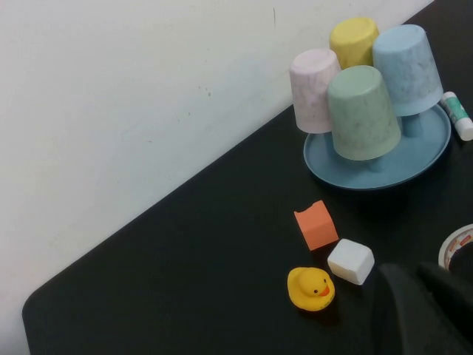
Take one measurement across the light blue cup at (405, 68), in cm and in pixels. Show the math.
Physical size: about 9.8 cm
Edge pixels: (393, 28), (419, 112)
Size in pixels = sqrt((419 - 393)^2 + (112 - 28)^2) = 88 px
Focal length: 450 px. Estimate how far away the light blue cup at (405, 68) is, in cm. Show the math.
Depth = focal length * physical size / size in pixels = 450 * 9.8 / 88 = 50.1 cm
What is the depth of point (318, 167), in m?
0.590
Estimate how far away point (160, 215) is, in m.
0.658
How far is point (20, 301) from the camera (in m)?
0.650
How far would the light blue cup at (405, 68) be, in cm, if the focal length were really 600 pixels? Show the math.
Depth = focal length * physical size / size in pixels = 600 * 9.8 / 88 = 66.8 cm
